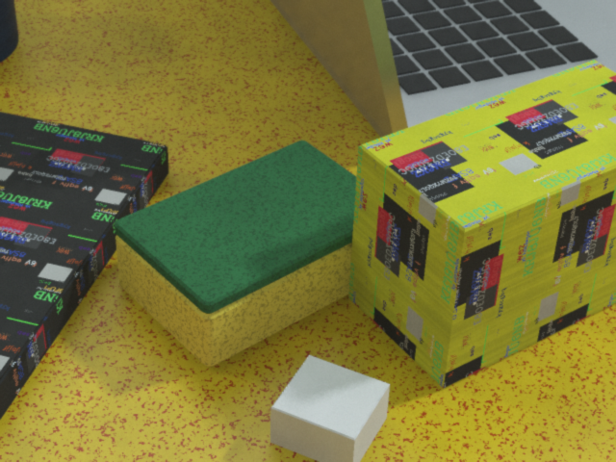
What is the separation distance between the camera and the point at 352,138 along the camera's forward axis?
60.8 centimetres

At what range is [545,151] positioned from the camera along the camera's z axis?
1.528 feet

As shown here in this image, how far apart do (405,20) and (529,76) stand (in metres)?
0.081

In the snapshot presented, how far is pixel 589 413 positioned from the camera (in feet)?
1.530

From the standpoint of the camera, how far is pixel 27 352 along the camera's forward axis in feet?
1.529

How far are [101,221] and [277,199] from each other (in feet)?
0.252

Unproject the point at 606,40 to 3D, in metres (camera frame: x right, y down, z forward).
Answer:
(0.161, -0.102, 0.668)

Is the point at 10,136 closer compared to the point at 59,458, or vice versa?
the point at 59,458

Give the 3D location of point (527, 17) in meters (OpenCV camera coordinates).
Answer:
(0.121, -0.118, 0.684)

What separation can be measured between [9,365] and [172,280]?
0.068 metres

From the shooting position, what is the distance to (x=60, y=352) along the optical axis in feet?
1.587

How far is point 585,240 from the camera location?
0.475 meters

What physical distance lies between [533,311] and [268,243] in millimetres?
107

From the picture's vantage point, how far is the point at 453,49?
65.4cm

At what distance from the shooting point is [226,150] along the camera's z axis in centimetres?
59.7

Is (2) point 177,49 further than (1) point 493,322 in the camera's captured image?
Yes

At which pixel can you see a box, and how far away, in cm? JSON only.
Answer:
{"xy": [490, 223], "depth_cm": 43.3}

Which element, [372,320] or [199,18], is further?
[199,18]
